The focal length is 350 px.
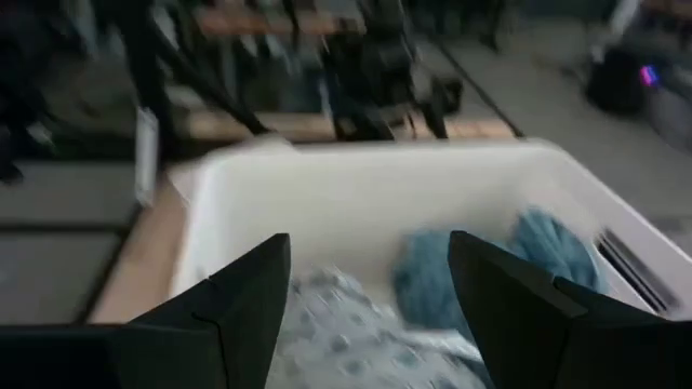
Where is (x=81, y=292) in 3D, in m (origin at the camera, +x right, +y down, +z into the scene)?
(-0.338, 0.124, 0.446)

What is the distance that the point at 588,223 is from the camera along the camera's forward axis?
1.102 ft

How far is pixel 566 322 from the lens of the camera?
0.060 metres

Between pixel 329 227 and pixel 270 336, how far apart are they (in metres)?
0.311

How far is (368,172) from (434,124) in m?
0.154

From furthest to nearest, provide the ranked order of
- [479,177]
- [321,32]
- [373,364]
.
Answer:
[321,32] > [479,177] > [373,364]

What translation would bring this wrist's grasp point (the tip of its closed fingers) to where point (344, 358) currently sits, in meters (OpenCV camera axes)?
(-0.011, 0.114, 0.176)

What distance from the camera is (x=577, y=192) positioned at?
350 millimetres

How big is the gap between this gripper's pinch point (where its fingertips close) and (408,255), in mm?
322

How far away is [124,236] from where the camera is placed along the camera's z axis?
0.521 m

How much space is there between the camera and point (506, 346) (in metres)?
0.078

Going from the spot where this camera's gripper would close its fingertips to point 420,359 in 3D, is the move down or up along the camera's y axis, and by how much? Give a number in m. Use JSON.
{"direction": "down", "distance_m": 0.114}

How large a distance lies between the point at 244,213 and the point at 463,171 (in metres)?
0.238

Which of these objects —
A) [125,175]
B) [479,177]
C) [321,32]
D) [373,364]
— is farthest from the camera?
[321,32]

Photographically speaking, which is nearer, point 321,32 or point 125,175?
point 125,175

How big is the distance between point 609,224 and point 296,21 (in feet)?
4.451

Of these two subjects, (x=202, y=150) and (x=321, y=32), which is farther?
(x=321, y=32)

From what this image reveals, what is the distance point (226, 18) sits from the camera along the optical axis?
1.302 meters

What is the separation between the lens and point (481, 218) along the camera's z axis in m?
0.417

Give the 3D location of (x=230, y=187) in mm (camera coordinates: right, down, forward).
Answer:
(-109, -8, 335)

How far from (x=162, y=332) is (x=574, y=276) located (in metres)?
0.366

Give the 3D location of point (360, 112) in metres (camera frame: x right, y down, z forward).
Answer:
(0.020, -0.109, 0.466)

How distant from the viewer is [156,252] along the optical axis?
0.501m

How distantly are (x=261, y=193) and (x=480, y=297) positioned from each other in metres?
0.293

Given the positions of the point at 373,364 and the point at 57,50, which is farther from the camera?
the point at 57,50

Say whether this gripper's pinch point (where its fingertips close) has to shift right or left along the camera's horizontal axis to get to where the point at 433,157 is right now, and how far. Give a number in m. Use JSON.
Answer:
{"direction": "right", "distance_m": 0.082}

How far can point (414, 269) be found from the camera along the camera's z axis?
1.291ft
